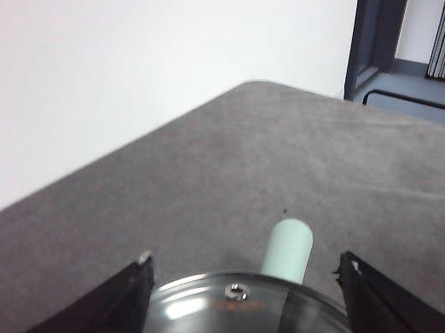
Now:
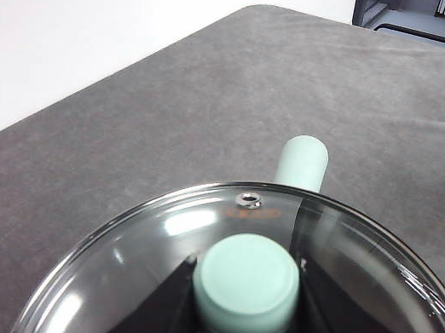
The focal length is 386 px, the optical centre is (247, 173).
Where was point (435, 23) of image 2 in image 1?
[425, 85]
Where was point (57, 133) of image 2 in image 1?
[67, 205]
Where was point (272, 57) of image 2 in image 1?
[267, 130]
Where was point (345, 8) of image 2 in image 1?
[338, 77]
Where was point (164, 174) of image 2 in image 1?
[165, 245]
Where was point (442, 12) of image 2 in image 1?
[432, 74]
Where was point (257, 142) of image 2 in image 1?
[253, 213]
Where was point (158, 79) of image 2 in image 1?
[162, 152]
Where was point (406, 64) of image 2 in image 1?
[391, 136]
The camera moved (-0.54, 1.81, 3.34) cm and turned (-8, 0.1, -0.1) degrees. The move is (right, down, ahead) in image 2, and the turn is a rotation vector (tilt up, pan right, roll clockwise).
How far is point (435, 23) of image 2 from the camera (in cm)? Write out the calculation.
In image 1: (425, 85)
Lens distortion: small
Without the rotation = (425, 85) rotated by (8, -0.1, 0.1) degrees = (432, 26)
Shift in x = 432 − 435 = -3 px, too small to triangulate
Estimated depth ≈ 279.9 cm
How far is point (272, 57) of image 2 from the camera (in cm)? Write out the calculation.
In image 1: (267, 130)
Lens distortion: small
Without the rotation = (267, 130) rotated by (8, -0.1, 0.1) degrees = (267, 74)
Shift in y = 74 − 57 = 17 px
Pixels from centre = 74 − 173 = -99 px
Depth = (focal length × move down − pixels from centre × move ahead) ÷ shift = (386 × 1.81 − (-99) × 3.34) ÷ 17 = (698.66 − (-330.66)) ÷ 17 = 1029.32 ÷ 17 = 60.5 cm
